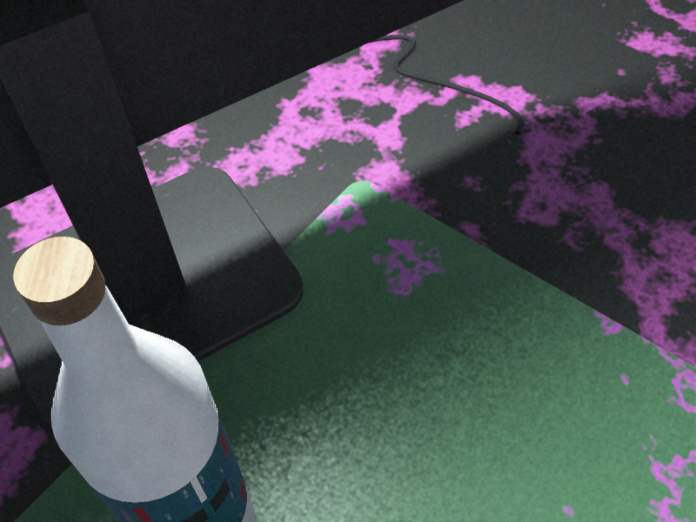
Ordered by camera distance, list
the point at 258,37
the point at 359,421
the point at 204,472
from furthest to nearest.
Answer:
1. the point at 359,421
2. the point at 258,37
3. the point at 204,472

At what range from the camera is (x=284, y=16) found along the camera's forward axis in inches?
21.61

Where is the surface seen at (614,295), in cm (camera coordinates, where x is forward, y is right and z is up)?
(65.8, 20.8, -2.7)

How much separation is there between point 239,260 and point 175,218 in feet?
0.236

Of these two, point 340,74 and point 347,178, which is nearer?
point 347,178

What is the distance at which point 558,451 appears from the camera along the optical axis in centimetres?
58.4

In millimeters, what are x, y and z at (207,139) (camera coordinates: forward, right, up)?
(769, -128, 111)

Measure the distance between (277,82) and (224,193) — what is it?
0.155 m

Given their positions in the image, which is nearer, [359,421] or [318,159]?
[359,421]

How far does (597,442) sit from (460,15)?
46.5 centimetres

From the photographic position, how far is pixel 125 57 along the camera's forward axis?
50.4 centimetres

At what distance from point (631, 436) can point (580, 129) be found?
0.296 meters

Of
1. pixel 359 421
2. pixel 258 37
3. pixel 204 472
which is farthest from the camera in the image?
pixel 359 421

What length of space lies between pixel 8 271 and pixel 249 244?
19.4 cm

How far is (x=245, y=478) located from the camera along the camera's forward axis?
58.2cm

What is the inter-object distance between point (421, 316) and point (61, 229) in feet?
1.033

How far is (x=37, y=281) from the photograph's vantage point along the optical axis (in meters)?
0.315

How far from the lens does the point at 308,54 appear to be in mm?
584

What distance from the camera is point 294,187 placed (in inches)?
28.86

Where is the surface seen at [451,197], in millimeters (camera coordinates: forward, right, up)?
(720, 88, 54)

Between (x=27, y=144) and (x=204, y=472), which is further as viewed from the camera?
(x=27, y=144)

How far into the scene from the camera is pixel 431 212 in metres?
0.712

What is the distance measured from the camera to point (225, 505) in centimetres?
48.4
